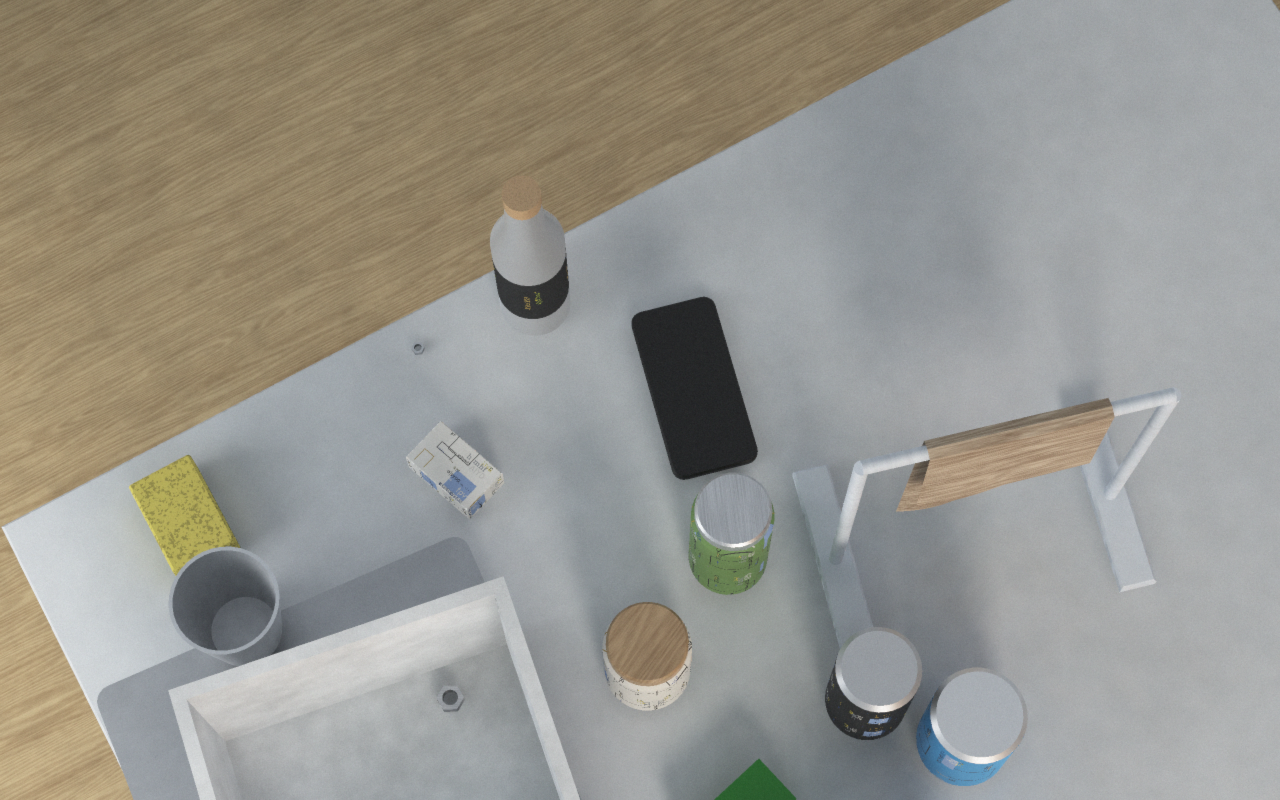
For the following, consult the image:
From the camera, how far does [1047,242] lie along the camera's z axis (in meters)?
2.04

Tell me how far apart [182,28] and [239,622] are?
114.0 cm

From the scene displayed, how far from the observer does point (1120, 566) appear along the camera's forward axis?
193.1 cm

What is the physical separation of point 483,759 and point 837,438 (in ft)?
1.30

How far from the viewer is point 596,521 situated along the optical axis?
1.96m

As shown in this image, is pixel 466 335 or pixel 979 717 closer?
pixel 979 717

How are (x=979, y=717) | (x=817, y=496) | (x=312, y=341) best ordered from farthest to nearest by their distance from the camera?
(x=312, y=341), (x=817, y=496), (x=979, y=717)

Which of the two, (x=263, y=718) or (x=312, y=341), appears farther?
(x=312, y=341)

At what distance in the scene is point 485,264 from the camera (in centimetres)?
275.1

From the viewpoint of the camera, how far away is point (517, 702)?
190.6 centimetres

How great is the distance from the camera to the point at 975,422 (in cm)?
198.4

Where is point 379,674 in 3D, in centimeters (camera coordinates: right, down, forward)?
(-20.6, 21.7, 186.8)

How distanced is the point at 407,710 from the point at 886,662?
39.3 centimetres

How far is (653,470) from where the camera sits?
1.97 meters

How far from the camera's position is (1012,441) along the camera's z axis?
169.8 centimetres

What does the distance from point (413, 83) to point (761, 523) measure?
3.878 ft

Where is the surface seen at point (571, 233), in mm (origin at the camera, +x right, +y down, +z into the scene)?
(-59, -144, 2041)
